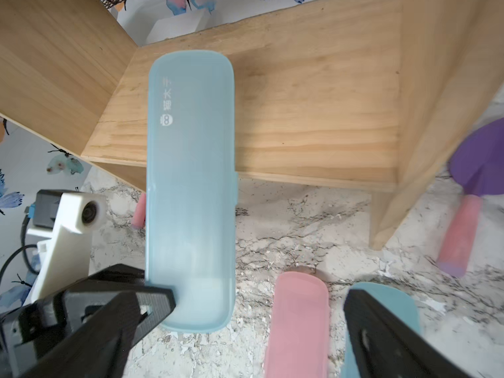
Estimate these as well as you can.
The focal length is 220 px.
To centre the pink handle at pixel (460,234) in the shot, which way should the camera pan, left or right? right
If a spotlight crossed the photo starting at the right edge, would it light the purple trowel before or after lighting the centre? before
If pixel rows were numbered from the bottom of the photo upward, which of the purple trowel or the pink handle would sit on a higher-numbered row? the purple trowel
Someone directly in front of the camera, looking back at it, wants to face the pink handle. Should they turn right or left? left
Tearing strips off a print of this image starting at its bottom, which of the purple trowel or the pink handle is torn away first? the pink handle
